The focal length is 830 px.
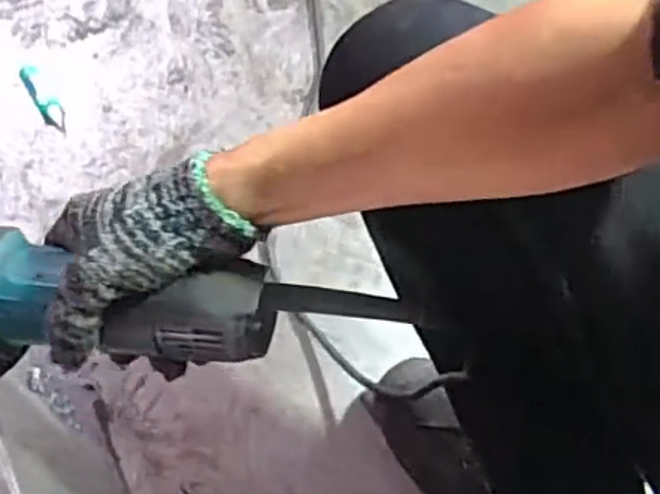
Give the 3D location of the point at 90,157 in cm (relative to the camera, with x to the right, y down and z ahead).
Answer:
(-28.2, -10.5, 96.5)

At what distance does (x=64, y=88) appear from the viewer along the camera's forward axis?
997 mm

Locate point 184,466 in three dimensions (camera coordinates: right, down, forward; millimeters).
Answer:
(-144, 218, 818)

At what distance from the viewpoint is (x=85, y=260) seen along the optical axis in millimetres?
455

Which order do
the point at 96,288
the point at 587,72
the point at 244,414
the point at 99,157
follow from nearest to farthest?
the point at 587,72
the point at 96,288
the point at 244,414
the point at 99,157

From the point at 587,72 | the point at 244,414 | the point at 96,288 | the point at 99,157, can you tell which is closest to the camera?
the point at 587,72

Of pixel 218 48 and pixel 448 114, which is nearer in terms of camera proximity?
pixel 448 114

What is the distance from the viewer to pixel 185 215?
0.458 meters

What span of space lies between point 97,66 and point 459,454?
628mm

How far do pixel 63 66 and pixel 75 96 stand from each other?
0.049m

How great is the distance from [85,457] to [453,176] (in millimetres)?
512

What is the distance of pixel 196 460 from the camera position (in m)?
0.821

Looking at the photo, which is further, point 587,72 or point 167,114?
point 167,114

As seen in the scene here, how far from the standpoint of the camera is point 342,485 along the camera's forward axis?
81.9cm

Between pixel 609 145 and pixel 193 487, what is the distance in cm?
55.0

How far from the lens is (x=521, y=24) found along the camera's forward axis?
42.2cm

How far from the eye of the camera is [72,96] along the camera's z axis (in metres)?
0.993

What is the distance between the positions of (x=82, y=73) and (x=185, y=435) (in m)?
0.467

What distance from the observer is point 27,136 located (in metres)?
0.973

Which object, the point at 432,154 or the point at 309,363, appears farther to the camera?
the point at 309,363

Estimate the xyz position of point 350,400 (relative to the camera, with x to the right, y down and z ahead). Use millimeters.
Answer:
(20, 155, 846)

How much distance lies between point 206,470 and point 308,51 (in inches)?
20.10

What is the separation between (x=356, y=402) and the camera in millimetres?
846
